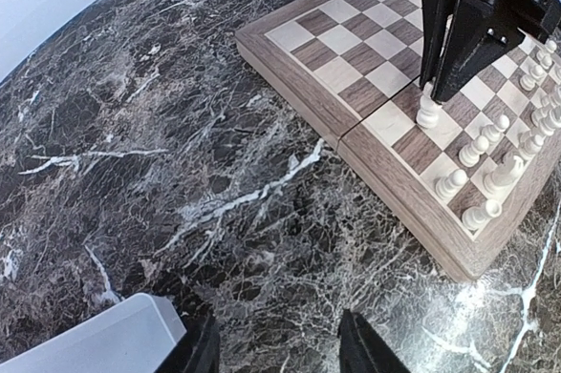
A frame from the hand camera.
> Please identify which of the board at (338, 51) and the pawn at (469, 155) is closest to the gripper fingertips.
the pawn
